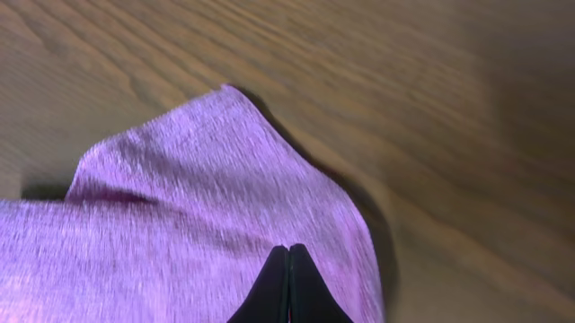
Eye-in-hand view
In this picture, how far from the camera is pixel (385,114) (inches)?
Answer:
7.5in
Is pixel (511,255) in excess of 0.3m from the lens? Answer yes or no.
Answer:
no
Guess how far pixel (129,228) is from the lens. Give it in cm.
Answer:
16.8cm
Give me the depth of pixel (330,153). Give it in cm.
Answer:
19.1cm
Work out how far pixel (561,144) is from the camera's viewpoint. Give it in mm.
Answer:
176mm
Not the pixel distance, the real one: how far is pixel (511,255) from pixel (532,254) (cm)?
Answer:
1.1cm
